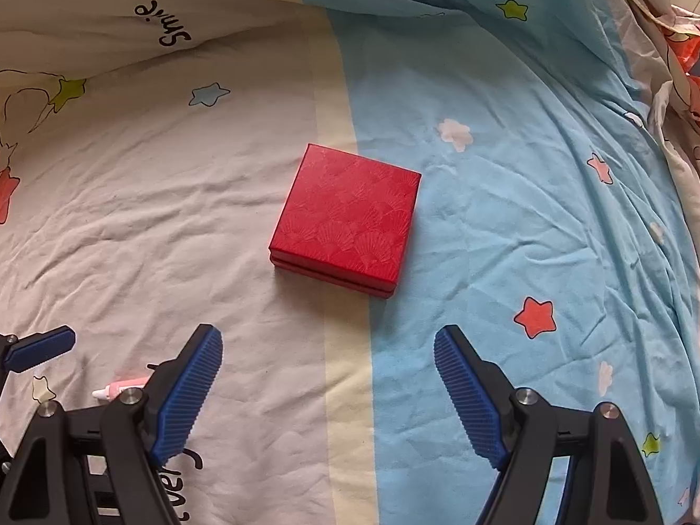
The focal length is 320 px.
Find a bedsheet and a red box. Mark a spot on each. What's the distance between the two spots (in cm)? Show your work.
Bedsheet: at (125, 67), depth ≈ 25.5 cm
Red box: at (347, 214), depth ≈ 16.5 cm
Gap across the image ≈ 28.2 cm
Depth gap = 25.5 - 16.5 = 9.0 cm
Straight-line distance = sqrt(gap across the image^2 + depth gap^2) = sqrt(28.2^2 + 9.0^2) = 29.6 cm
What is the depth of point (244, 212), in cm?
20.2
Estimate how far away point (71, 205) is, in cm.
20.9
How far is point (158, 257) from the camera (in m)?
0.194
